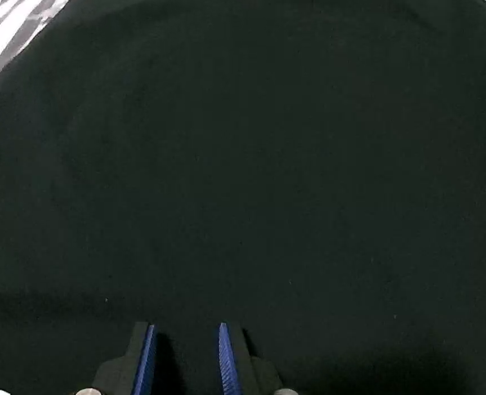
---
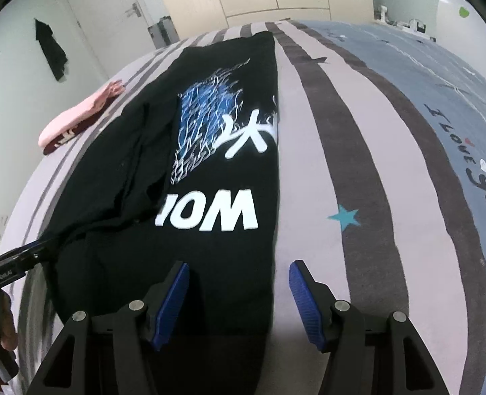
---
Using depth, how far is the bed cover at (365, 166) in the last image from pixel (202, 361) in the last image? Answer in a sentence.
Pixel (202, 361) in the last image lies at a distance from the bed cover at (365, 166) in the last image of about 17.4 centimetres.
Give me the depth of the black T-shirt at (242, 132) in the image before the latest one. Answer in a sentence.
The camera is separated from the black T-shirt at (242, 132) in the image before the latest one by 15.5 centimetres.
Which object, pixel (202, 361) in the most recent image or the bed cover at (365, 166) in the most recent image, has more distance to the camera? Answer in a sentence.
Of pixel (202, 361) in the most recent image and the bed cover at (365, 166) in the most recent image, the one with the larger depth is the bed cover at (365, 166) in the most recent image.
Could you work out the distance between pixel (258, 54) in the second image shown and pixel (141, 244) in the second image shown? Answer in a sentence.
The Euclidean distance from pixel (258, 54) in the second image shown to pixel (141, 244) in the second image shown measures 37.9 centimetres.
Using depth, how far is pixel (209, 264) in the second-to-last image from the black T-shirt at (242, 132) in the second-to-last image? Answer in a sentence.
As the crow flies, pixel (209, 264) in the second-to-last image to the black T-shirt at (242, 132) in the second-to-last image is 6.4 centimetres.
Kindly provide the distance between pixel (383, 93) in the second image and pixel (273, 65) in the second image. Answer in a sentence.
The 3D distance between pixel (383, 93) in the second image and pixel (273, 65) in the second image comes to 17.1 centimetres.
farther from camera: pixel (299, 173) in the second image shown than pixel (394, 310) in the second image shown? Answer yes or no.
Yes.
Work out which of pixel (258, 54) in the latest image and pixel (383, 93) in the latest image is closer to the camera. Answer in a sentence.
Of the two, pixel (258, 54) in the latest image and pixel (383, 93) in the latest image, the one nearest the camera is pixel (383, 93) in the latest image.
